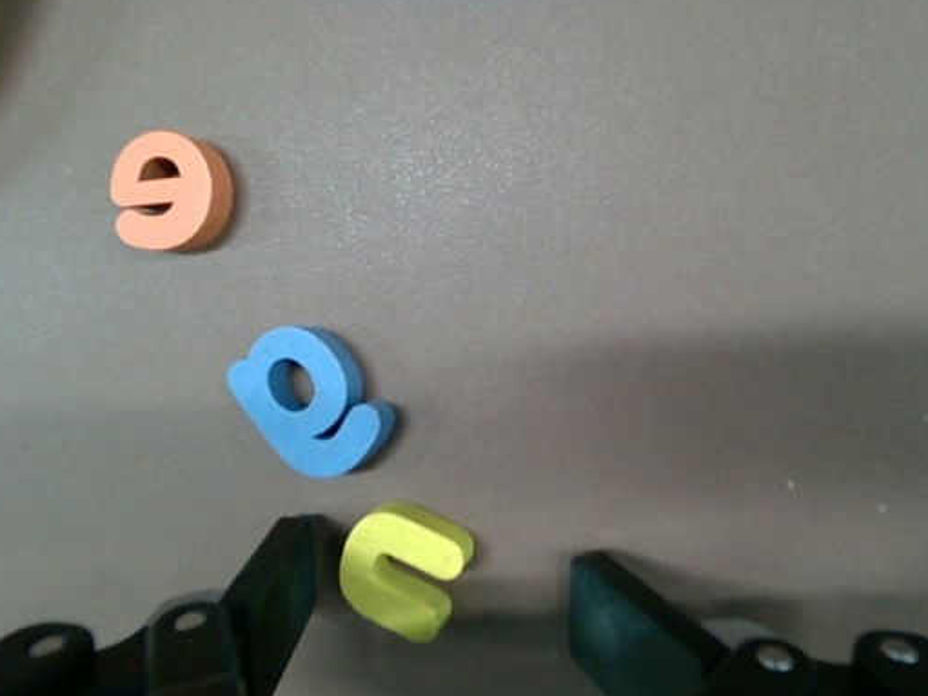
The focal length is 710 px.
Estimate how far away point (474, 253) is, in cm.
14.4
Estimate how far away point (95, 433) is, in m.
0.166
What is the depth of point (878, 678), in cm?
9.6
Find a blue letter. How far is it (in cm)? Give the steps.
Location: (307, 400)
Edges: (263, 336), (360, 466)
Apparent size = sqrt((360 - 263)**2 + (466 - 336)**2) = 162 px
True size ~ 3.4 cm
Distance from the camera = focal length * true size / apparent size = 710 * 3.4 / 162 = 14.9 cm
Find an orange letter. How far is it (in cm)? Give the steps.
Location: (171, 191)
Edges: (109, 191), (235, 191)
Apparent size = 235 - 109 = 126 px
True size ~ 2.8 cm
Distance from the camera = focal length * true size / apparent size = 710 * 2.8 / 126 = 15.8 cm
